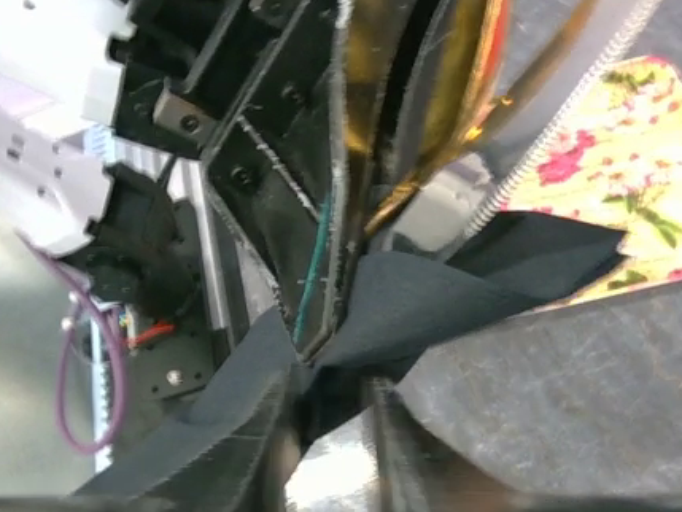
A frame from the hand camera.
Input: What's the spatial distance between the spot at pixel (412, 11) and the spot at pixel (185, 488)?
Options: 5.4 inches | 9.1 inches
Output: 5.4 inches
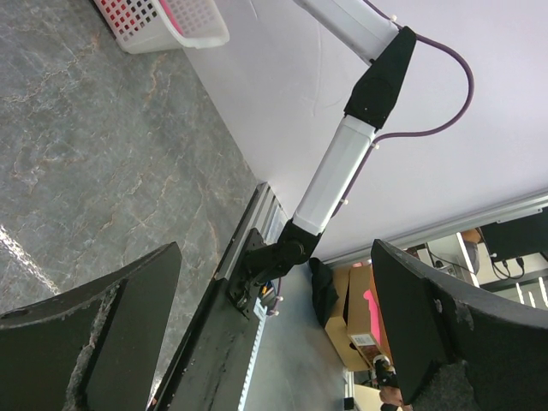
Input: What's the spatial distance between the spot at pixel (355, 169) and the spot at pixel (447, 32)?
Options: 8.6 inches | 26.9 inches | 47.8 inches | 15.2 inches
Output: 15.2 inches
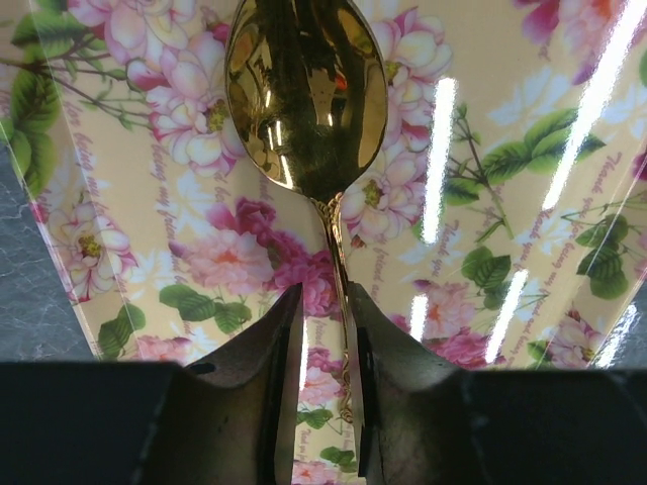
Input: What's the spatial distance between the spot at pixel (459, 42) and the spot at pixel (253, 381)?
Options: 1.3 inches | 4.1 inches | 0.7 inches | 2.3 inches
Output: 4.1 inches
